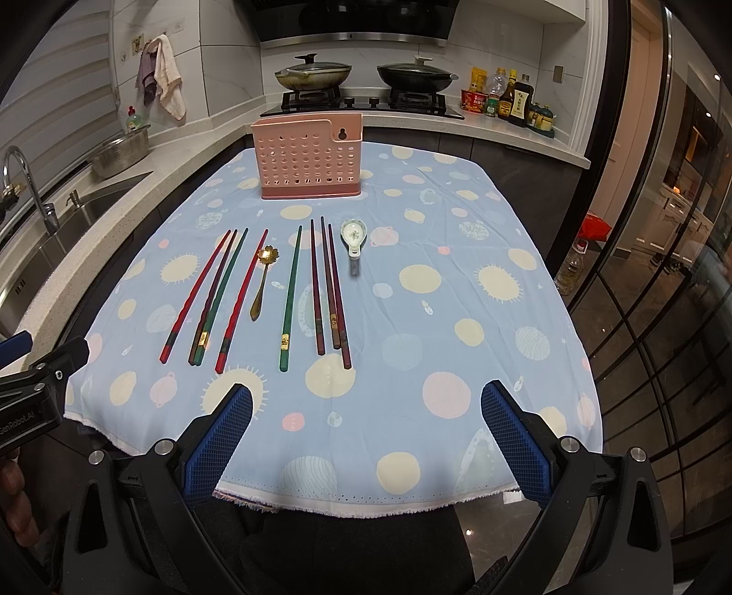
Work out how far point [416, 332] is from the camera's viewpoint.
0.287 m.
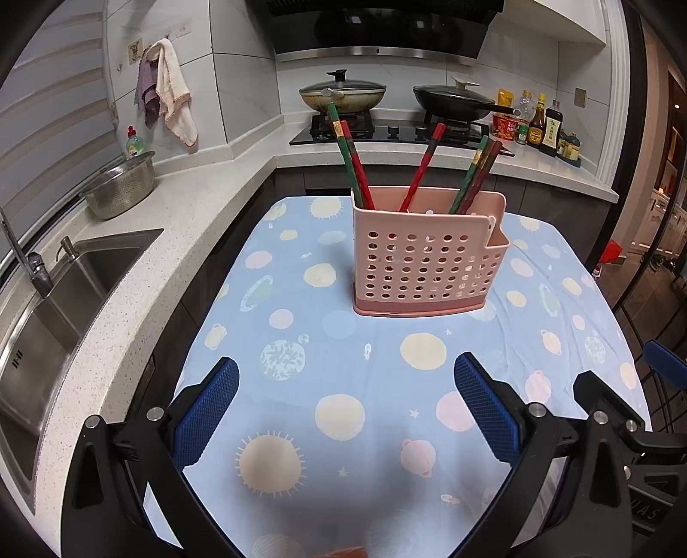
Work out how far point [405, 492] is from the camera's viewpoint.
0.174 m.
